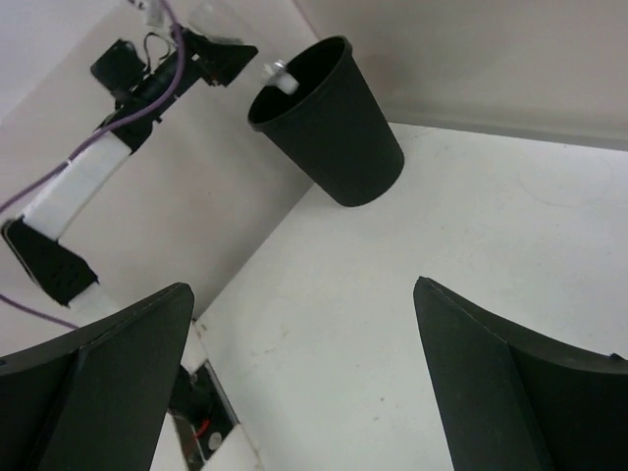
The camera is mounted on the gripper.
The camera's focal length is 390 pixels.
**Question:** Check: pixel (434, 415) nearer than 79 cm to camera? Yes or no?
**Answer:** yes

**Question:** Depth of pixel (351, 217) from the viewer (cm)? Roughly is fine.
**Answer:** 82 cm

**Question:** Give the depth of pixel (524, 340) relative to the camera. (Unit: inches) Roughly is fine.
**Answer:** 3 in

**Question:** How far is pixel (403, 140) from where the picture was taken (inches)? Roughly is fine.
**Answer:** 34 in

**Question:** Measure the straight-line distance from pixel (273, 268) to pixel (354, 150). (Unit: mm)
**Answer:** 331 mm

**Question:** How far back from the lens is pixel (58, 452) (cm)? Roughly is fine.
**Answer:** 7 cm

